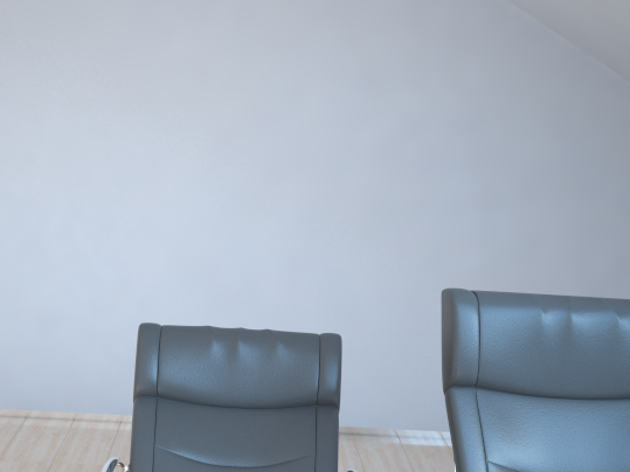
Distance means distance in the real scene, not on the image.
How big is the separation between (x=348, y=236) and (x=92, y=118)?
144cm

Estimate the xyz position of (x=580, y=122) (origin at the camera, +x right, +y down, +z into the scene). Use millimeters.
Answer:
(1363, -582, 5422)

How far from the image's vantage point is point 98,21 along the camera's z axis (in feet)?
17.0

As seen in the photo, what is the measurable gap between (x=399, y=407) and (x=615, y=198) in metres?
1.58

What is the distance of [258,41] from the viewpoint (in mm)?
5251

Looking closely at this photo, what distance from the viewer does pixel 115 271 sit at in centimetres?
536

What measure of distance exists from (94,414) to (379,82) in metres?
2.30

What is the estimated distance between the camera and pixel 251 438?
3.48m

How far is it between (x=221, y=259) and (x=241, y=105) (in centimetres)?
80

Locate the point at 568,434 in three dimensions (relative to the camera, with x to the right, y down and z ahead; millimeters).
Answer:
(745, 583, 3040)

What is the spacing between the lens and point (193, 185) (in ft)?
17.5

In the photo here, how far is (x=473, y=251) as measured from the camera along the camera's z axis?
5483 millimetres

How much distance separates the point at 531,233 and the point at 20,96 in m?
2.71

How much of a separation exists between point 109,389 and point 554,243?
2.48m

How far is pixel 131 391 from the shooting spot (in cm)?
546

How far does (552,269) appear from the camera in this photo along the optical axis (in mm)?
5525

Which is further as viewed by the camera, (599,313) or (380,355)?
(380,355)

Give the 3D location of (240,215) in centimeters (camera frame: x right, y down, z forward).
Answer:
(-39, -10, 537)

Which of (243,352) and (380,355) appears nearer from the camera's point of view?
(243,352)

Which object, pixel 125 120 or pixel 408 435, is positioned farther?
pixel 408 435

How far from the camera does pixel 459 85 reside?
17.6 feet

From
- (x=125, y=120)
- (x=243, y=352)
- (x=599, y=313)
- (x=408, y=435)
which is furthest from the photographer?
(x=408, y=435)

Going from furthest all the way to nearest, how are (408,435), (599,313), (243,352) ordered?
(408,435), (243,352), (599,313)
